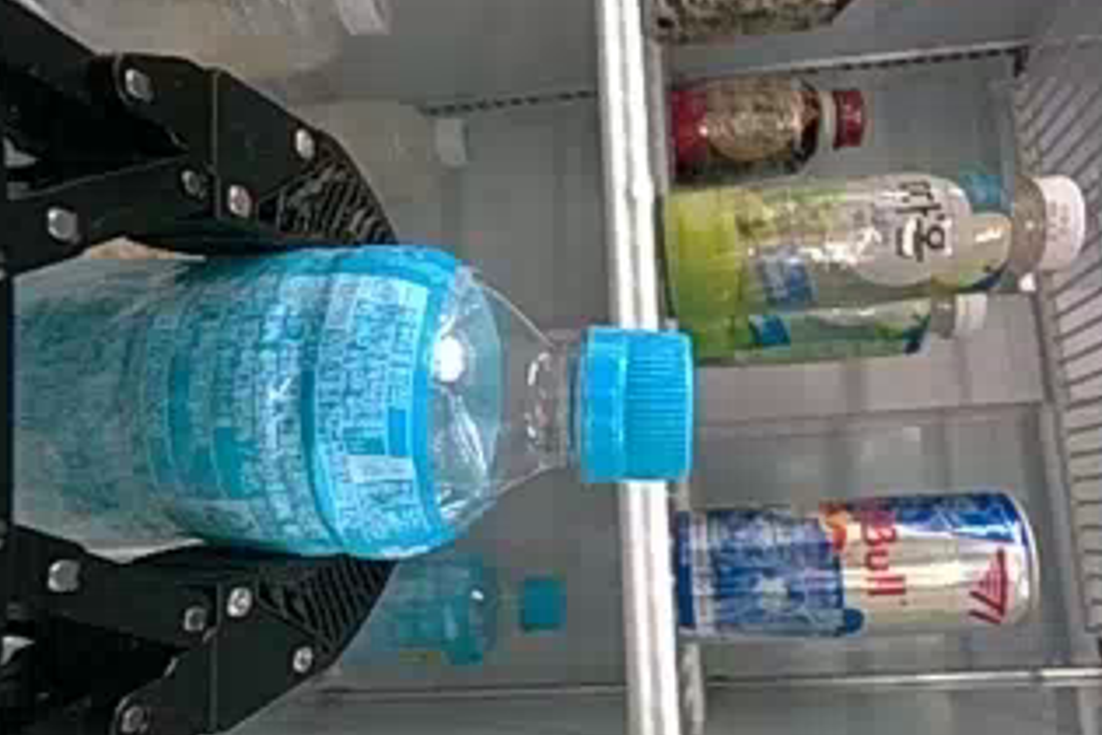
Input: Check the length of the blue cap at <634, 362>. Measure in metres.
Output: I'd say 0.031 m.
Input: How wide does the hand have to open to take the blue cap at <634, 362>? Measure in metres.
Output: 0.022 m, roughly.
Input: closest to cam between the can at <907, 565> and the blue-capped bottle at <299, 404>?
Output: Going with the blue-capped bottle.
